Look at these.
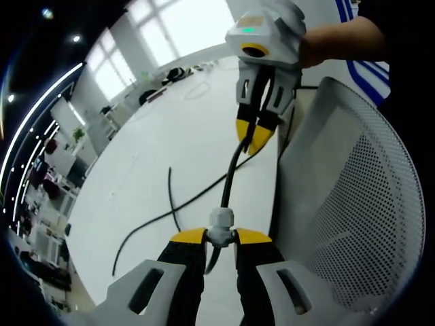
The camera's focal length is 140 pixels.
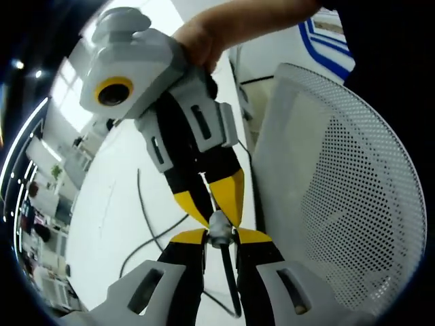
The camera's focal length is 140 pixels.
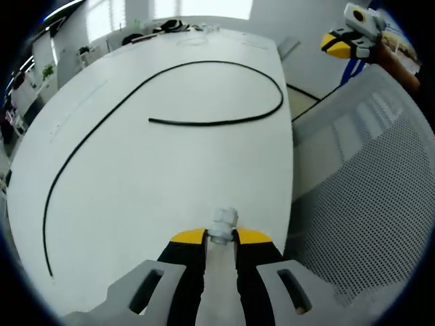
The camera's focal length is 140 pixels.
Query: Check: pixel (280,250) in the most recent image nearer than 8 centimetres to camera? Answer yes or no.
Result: No.
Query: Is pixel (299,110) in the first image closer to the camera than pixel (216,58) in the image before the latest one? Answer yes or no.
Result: No.
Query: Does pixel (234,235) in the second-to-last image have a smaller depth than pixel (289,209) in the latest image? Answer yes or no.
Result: Yes.
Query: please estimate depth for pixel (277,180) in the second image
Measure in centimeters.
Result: 23.7 centimetres.
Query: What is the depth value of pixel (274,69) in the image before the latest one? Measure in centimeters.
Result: 188.0 centimetres.
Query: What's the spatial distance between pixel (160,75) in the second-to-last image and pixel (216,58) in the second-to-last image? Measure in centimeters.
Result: 9.0 centimetres.
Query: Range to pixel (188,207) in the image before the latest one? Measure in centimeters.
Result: 11.9 centimetres.
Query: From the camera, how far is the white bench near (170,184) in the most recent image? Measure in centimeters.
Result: 17.0 centimetres.
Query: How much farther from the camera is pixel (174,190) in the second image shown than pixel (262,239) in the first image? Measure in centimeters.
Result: 3.7 centimetres.
